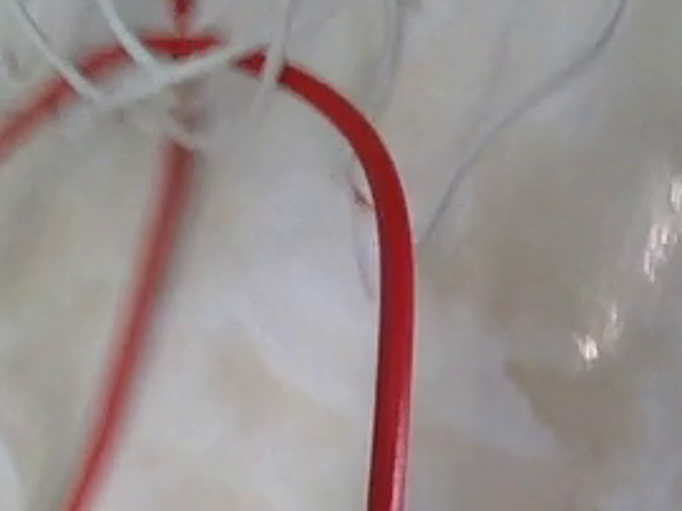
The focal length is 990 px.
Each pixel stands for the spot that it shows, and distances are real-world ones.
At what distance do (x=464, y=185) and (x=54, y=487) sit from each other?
8.1 cm

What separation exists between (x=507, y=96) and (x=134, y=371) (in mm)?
73

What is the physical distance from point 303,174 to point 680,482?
0.074 m

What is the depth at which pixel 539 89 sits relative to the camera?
0.153 metres

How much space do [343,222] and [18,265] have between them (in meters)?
0.055

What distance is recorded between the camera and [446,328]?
0.491 feet

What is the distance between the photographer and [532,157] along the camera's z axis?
151 millimetres

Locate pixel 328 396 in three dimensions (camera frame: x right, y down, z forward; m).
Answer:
(-0.002, 0.022, 0.152)

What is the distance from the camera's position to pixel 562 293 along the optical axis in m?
0.147

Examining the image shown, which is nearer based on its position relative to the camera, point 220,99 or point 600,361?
point 600,361

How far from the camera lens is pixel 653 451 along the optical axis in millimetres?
140

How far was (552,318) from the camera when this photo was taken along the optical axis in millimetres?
146

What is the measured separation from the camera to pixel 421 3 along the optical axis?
15.9cm

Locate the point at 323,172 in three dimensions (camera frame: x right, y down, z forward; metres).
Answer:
(-0.003, -0.013, 0.158)

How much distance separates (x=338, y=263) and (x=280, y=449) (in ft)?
0.099

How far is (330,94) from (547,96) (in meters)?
0.034

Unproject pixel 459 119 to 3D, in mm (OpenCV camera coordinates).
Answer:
(18, -21, 155)

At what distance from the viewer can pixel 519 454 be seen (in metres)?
0.144

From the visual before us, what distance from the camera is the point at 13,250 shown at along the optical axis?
0.551ft
